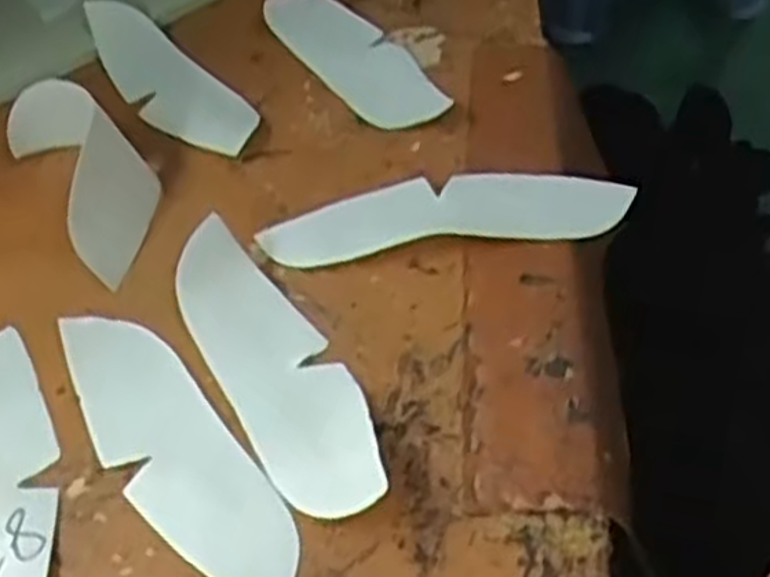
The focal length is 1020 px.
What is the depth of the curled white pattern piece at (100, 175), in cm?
60.5
